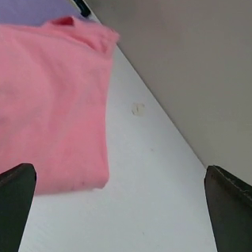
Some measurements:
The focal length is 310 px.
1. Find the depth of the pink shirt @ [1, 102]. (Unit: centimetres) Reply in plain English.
Roughly 26.4cm.
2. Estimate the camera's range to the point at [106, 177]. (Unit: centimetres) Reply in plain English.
38.2cm or so.
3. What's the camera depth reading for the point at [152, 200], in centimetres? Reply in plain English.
Roughly 46.6cm from the viewpoint.
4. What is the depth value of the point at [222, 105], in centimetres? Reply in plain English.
It's roughly 52.3cm from the lens.
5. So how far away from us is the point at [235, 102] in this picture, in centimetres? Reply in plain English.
Roughly 50.9cm.
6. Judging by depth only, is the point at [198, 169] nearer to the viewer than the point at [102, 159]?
No.
